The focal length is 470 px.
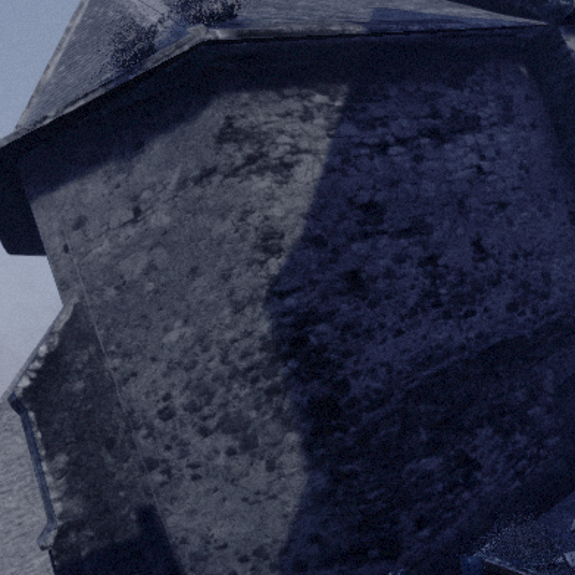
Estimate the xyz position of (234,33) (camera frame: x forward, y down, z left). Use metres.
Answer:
(5.71, -2.95, 0.63)

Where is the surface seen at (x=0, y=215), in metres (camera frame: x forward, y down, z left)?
(8.12, -1.21, 4.91)

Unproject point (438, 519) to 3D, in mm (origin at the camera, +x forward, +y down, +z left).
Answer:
(5666, 2892, -1872)

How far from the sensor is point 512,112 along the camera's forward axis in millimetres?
8218

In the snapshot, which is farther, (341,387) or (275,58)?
(275,58)

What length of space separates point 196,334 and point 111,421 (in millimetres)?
1753

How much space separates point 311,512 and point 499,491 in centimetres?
261

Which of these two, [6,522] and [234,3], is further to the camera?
[6,522]

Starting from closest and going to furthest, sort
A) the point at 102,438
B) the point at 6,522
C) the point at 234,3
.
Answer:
the point at 234,3
the point at 102,438
the point at 6,522

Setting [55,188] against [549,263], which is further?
[549,263]

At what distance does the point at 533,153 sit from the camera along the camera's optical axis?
323 inches

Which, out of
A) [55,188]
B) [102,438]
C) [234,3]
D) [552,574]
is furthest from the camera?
[55,188]

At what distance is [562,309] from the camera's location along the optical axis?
24.8ft

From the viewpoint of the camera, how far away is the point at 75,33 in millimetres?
8422

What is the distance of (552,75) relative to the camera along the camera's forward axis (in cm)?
844

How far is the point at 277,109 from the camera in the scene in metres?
6.37

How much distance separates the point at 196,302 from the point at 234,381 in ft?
3.76

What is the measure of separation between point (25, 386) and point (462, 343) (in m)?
5.79

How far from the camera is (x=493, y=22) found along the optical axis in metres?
7.78

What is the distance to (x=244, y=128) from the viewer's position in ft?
20.0

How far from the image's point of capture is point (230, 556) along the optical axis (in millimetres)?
5907

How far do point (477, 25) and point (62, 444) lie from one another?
853cm

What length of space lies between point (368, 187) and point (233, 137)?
195 centimetres
